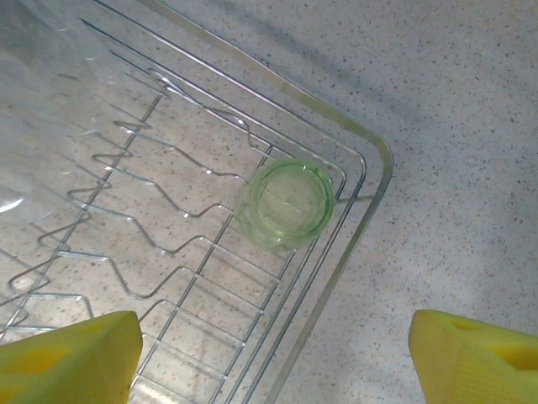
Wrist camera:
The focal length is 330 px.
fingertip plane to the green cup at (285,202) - 12.1 centimeters
